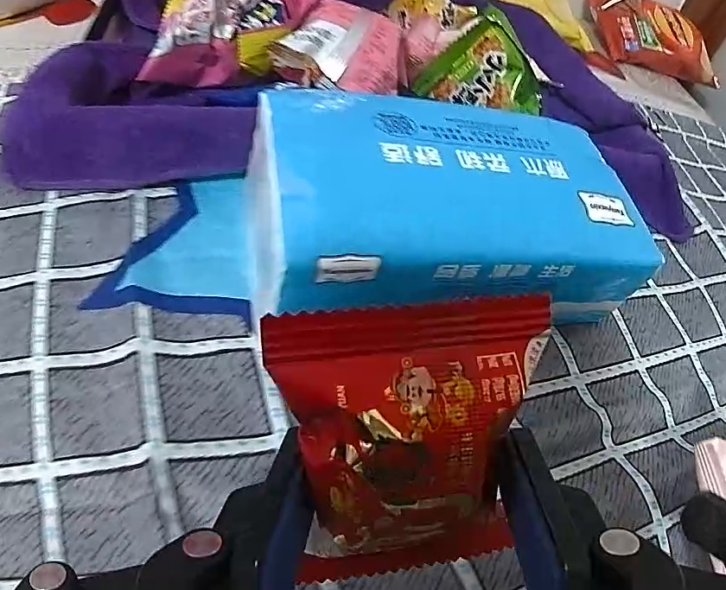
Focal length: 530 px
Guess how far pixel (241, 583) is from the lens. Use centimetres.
approximately 7.1 centimetres

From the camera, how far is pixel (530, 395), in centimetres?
approximately 20.3 centimetres

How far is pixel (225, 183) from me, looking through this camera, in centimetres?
approximately 22.9 centimetres

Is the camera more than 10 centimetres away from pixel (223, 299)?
yes

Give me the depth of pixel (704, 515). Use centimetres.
approximately 13.1 centimetres

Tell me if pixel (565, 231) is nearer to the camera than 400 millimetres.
yes

